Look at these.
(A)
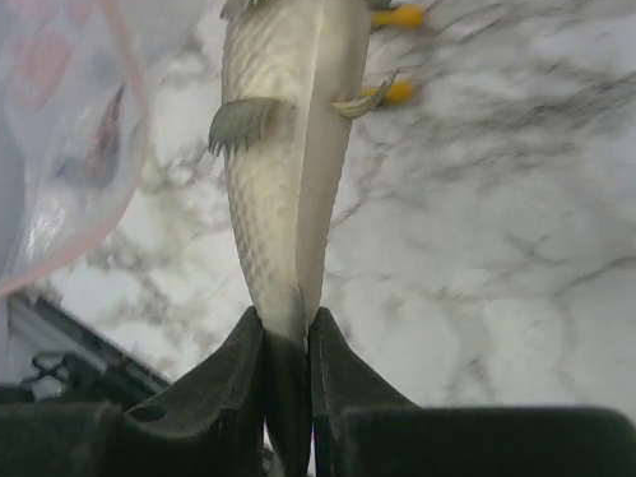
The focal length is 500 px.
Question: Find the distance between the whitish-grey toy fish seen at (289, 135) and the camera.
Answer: around 11.2 cm

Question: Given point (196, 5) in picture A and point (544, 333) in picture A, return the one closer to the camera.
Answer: point (544, 333) in picture A

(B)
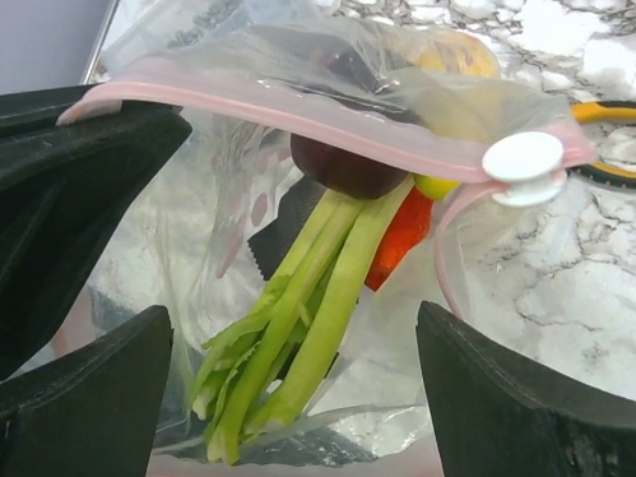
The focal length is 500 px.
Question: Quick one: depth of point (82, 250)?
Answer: around 13.5 cm

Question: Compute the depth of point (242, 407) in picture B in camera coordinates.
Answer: around 20.3 cm

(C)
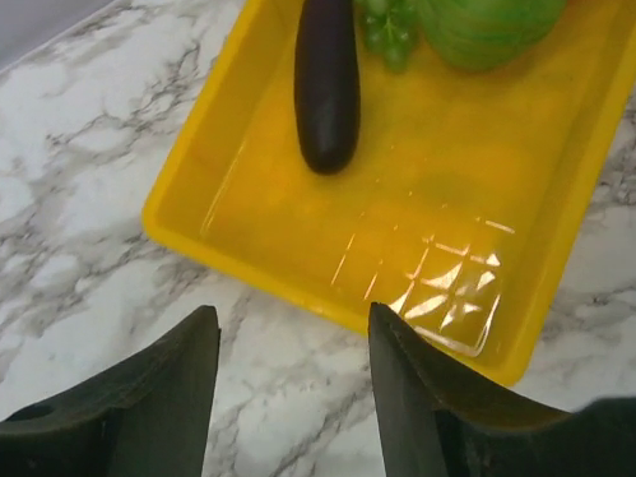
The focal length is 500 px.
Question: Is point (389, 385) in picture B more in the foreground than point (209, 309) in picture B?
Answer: yes

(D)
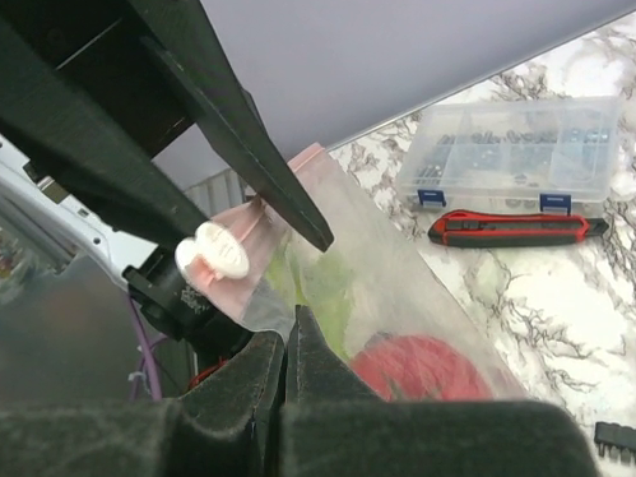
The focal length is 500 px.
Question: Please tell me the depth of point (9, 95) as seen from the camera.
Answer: around 11.7 cm

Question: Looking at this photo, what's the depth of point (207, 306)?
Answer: around 44.4 cm

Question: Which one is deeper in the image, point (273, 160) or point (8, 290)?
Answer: point (8, 290)

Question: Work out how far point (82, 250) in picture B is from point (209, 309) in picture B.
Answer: around 33.8 cm

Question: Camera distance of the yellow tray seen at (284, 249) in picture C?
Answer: around 36.2 cm

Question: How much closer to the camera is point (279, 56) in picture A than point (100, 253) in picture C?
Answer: 27.1 cm

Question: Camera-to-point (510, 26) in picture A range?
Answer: around 24.7 cm

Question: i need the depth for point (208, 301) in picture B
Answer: around 46.7 cm

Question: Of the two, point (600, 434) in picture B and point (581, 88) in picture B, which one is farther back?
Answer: point (581, 88) in picture B

